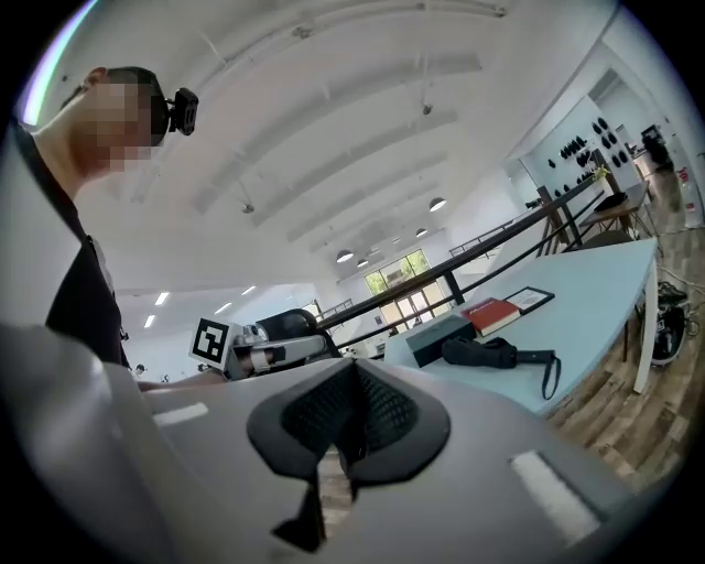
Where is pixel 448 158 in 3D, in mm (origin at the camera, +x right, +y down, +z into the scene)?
(2963, -3798, 4196)

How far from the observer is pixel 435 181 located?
16.907 feet

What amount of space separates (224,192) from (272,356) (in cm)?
340.8

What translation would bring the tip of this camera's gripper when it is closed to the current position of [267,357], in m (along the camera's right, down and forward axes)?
(-0.113, 0.056, 0.090)

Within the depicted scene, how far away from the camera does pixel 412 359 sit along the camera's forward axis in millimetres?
612

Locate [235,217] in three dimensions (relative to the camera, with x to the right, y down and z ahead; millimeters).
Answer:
(-2563, -1270, 2962)

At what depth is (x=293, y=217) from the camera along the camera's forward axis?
163.27 inches

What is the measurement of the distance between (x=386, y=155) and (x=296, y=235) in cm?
328.2

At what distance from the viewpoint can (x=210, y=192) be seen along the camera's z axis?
2105 millimetres

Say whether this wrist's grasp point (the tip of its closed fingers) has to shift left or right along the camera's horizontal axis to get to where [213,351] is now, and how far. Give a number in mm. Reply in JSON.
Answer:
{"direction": "left", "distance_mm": 176}

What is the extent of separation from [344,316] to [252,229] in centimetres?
384.9

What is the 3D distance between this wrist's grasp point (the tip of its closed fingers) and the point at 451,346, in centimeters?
48.8

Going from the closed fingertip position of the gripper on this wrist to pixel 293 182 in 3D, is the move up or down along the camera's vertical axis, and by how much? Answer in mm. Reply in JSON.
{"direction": "up", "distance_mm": 2078}

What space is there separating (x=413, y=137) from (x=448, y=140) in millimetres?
1356

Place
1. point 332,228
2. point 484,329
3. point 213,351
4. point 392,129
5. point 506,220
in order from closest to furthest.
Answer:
point 213,351, point 484,329, point 392,129, point 506,220, point 332,228

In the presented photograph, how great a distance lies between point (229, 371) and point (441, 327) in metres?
0.671

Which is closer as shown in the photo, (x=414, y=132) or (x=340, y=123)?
(x=340, y=123)

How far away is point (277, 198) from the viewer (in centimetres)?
330.5

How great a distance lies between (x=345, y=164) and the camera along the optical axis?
3306mm

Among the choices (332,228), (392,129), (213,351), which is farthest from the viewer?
(332,228)

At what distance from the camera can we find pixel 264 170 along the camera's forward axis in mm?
2455

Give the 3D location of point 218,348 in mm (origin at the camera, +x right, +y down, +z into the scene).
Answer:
(-176, 92, 167)

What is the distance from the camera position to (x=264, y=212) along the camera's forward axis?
3432mm

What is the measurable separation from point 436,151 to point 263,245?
563.5 centimetres

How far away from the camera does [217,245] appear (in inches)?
121.50

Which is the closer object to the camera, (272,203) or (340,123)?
(340,123)
